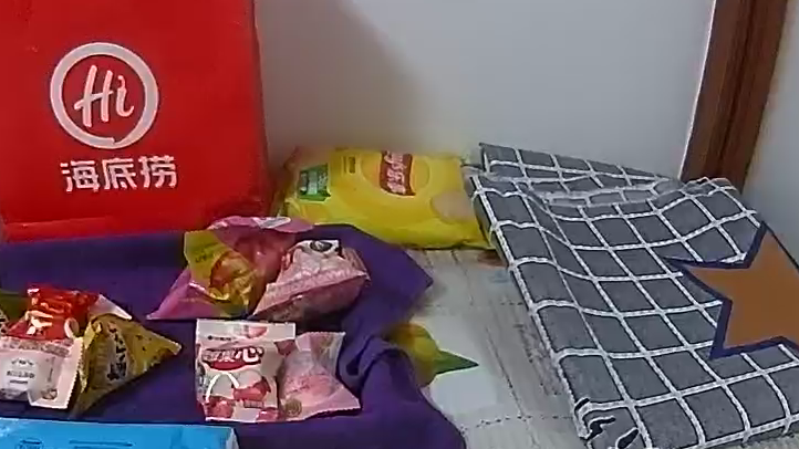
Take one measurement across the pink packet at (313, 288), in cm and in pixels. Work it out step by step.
Actual size ~ 4.9 cm
Edge pixels: (281, 267), (343, 309)
Size in pixels = sqrt((343 - 281)**2 + (309 - 267)**2) = 75 px
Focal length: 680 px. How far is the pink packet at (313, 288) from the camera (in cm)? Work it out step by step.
Distance = focal length * actual size / size in pixels = 680 * 4.9 / 75 = 44.4 cm
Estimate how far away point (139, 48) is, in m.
0.442
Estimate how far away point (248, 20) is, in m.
0.436
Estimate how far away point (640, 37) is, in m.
0.592
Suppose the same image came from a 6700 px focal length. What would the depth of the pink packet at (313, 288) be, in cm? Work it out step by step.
Distance = focal length * actual size / size in pixels = 6700 * 4.9 / 75 = 437.7 cm
